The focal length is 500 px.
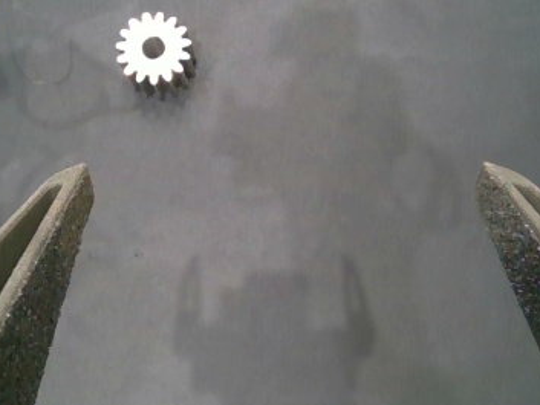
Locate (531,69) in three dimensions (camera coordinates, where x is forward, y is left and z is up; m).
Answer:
(0.356, -0.181, 0.093)

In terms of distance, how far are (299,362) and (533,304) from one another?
0.246 metres

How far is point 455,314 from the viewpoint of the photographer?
335mm

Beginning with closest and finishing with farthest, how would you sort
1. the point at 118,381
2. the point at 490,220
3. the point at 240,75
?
the point at 490,220
the point at 118,381
the point at 240,75

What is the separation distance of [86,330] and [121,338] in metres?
0.025

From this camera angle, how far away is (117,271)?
0.334m

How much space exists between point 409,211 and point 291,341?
0.387ft

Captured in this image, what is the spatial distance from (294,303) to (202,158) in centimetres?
11.7

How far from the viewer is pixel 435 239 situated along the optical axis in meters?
0.341

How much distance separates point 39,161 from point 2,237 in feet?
0.908

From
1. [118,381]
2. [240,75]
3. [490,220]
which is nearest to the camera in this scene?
[490,220]

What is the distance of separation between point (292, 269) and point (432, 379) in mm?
115

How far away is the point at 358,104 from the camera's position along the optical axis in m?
0.351

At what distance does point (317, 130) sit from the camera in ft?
1.141

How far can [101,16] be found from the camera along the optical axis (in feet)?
1.166

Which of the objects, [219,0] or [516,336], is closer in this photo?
[516,336]

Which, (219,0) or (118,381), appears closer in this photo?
(118,381)

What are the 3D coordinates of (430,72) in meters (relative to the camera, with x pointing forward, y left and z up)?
(0.354, -0.111, 0.091)

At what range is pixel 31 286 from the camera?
8.5cm

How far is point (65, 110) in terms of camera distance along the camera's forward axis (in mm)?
346

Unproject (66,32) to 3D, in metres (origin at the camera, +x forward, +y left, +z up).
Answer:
(0.353, 0.149, 0.124)

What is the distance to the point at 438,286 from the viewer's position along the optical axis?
33.7cm
